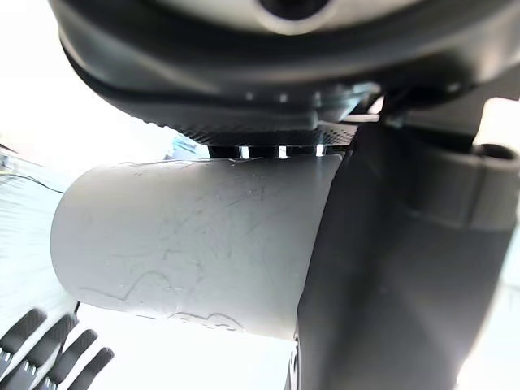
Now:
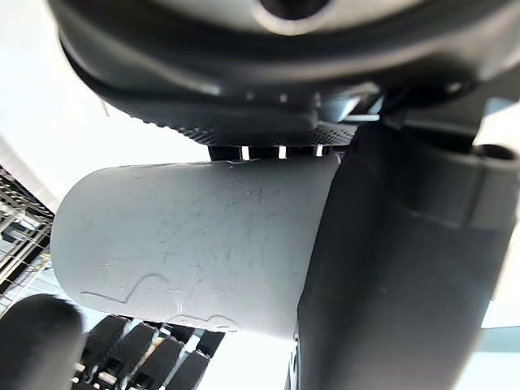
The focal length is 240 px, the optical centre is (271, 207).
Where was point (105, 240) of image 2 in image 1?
moved
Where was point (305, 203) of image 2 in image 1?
moved
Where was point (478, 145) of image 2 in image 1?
on the gripper
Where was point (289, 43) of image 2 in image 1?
on the gripper
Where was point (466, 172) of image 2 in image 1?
on the gripper
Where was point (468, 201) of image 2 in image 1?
on the gripper
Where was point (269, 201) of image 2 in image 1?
moved
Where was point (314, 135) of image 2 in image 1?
on the gripper
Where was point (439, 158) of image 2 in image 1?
on the gripper
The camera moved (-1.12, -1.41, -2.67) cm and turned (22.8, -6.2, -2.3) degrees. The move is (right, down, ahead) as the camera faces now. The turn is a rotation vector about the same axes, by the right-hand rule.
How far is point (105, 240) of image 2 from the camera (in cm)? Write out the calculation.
Match in image 1: it moved, so can't triangulate
Depth ≈ 8.9 cm
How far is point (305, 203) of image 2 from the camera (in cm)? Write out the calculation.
Match in image 1: it moved, so can't triangulate
Depth ≈ 7.1 cm
